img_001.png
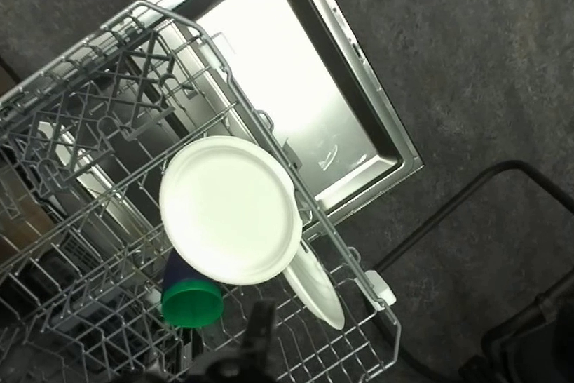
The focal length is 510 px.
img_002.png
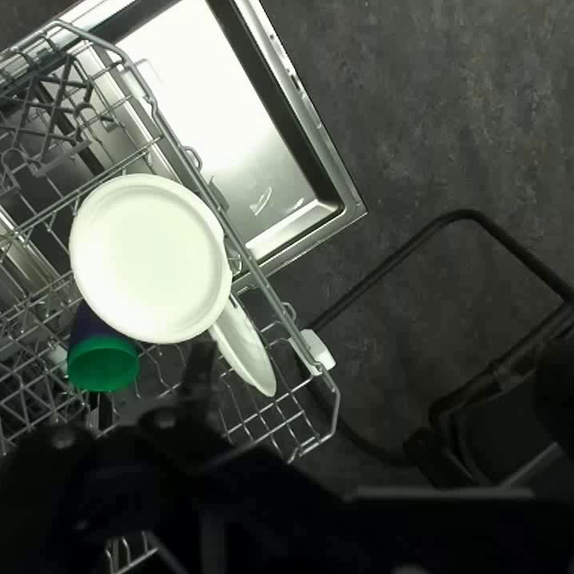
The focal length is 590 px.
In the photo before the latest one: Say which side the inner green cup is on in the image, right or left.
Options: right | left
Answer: left
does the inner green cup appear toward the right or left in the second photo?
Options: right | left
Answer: left
